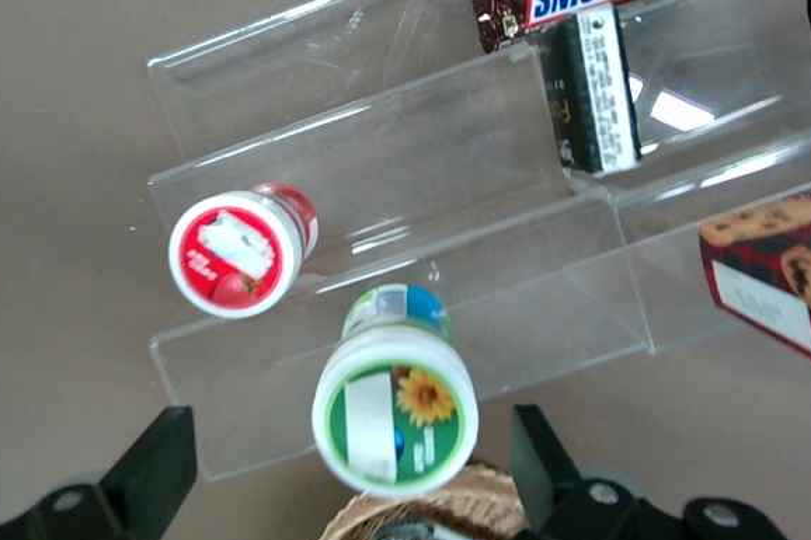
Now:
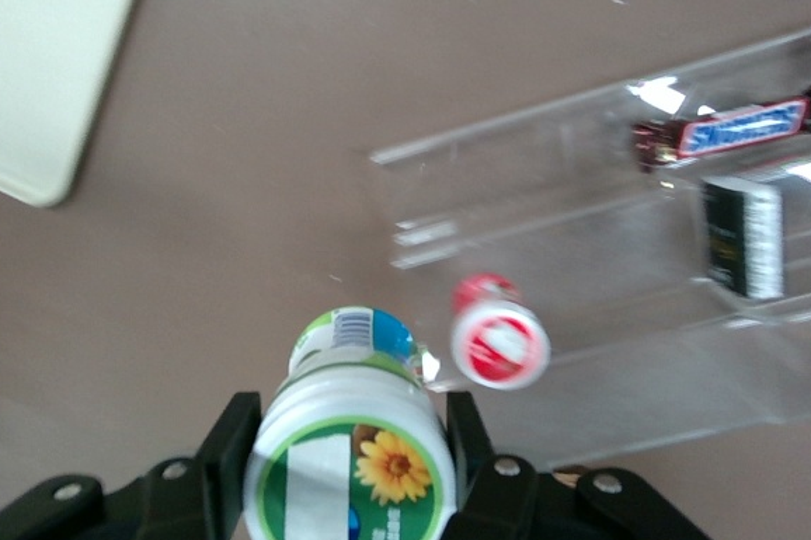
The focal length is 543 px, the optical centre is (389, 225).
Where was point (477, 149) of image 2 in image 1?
[290, 48]
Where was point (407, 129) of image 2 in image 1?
[201, 29]
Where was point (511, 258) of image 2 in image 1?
[346, 186]
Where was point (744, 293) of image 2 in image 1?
[593, 167]
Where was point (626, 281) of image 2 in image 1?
[491, 205]
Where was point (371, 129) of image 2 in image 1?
[157, 32]
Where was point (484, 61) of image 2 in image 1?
out of view
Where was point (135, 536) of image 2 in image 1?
on the gripper
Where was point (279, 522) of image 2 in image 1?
moved
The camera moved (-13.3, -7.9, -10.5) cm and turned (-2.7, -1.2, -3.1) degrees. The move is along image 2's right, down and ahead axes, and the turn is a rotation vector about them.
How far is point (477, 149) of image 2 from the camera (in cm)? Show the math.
Same point in image 1: (290, 48)
Lens distortion: small
With the camera's turn undone = (290, 48) rotated by (2.7, 1.2, 3.1) degrees = (311, 15)
Parallax in x = 311 - 477 = -166 px
Pixels from centre = 311 - 389 = -78 px
Depth = (focal length * move right - pixels from centre * move ahead) / parallax = (543 * (-13.3) - (-78) * (-10.5)) / (-166) = (-7221.9 - 819) / (-166) = -8040.9 / (-166) = 48.4 cm
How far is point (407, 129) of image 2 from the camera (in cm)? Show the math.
Same point in image 1: (201, 29)
Lens distortion: small
With the camera's turn undone = (201, 29) rotated by (2.7, 1.2, 3.1) degrees = (222, -9)
Parallax in x = 222 - 407 = -185 px
Pixels from centre = 222 - 389 = -167 px
Depth = (focal length * move right - pixels from centre * move ahead) / parallax = (543 * (-13.3) - (-167) * (-10.5)) / (-185) = (-7221.9 - 1753.5) / (-185) = -8975.4 / (-185) = 48.5 cm
